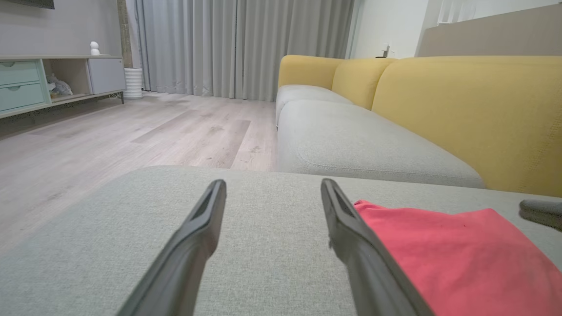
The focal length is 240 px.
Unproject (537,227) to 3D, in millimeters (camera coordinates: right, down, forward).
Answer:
(382, 103, 340)

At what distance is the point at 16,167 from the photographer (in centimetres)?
109.4

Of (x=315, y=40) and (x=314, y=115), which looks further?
(x=315, y=40)

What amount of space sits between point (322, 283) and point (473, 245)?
0.510 ft

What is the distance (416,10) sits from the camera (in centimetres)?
175.4

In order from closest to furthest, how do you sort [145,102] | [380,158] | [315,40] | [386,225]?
[386,225] → [380,158] → [145,102] → [315,40]

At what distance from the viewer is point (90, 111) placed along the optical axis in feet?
7.234

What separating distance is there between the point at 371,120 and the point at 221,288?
1.056m

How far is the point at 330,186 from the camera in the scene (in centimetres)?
10.1

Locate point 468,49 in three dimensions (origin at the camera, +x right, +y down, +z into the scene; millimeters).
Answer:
(970, -562, 1250)

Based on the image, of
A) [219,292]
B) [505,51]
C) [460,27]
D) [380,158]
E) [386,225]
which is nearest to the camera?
[219,292]

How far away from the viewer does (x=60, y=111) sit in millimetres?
2119

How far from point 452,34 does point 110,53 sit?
333.0cm

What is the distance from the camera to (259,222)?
30.1 cm

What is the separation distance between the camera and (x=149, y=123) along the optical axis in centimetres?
200.7

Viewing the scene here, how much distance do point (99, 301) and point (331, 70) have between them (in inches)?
111.59

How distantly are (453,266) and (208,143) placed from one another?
162.6cm

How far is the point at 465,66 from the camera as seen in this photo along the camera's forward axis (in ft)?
2.913

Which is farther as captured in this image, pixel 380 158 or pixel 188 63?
pixel 188 63

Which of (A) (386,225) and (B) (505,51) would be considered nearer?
(A) (386,225)

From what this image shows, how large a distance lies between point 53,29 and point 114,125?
1.097m

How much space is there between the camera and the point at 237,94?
3681 millimetres

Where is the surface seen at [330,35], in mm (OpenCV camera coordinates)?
(695, -1725, 3436)
